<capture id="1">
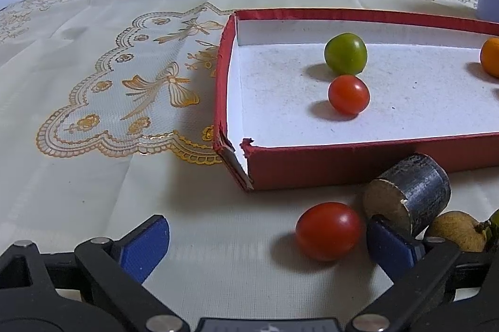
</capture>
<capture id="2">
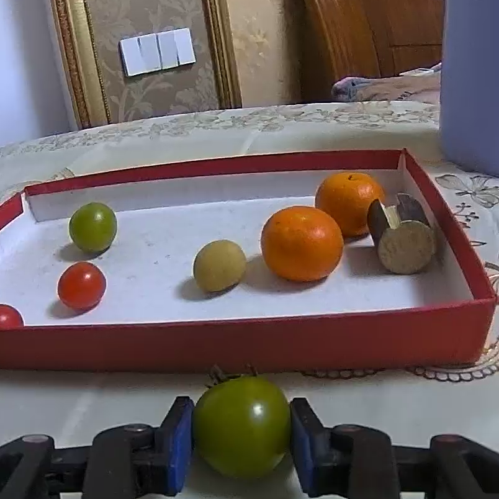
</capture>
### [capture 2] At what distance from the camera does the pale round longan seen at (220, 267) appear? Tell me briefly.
From the lens, the pale round longan seen at (220, 267) is about 23.8cm away.

